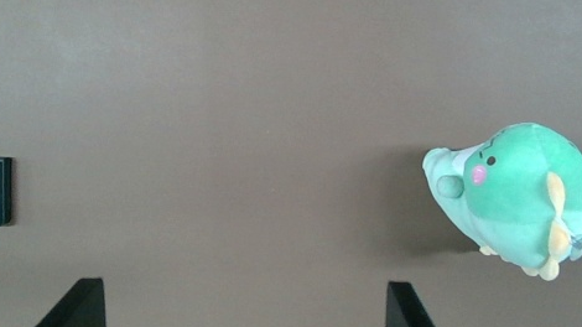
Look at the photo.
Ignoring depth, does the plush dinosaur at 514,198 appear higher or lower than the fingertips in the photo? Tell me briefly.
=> In the photo, the plush dinosaur at 514,198 appears higher than the fingertips.
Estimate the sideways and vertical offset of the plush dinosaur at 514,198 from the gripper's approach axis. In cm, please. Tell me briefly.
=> Shift 20.4 cm to the right and 3.2 cm down.
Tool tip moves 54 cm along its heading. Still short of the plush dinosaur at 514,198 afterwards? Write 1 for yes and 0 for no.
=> 0
